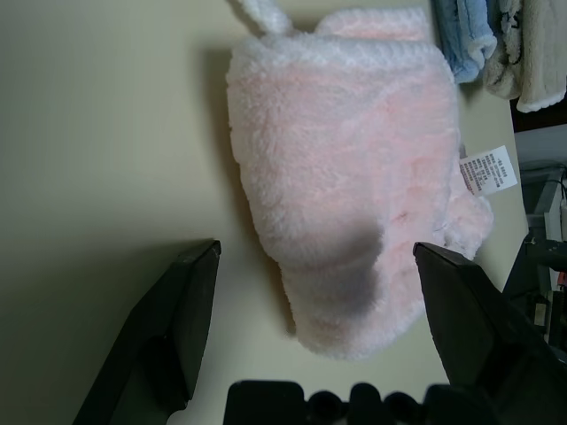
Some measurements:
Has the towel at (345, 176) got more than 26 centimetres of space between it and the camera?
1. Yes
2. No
2.
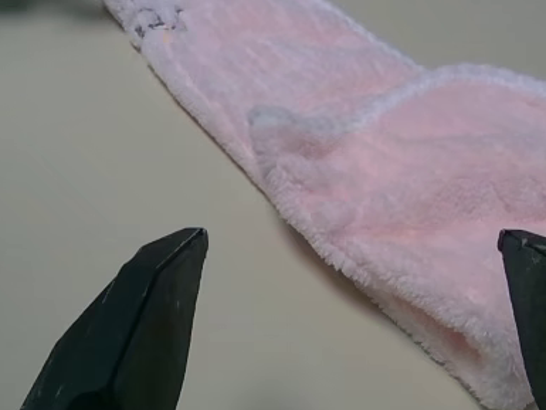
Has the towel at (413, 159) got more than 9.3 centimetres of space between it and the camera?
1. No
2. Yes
2.
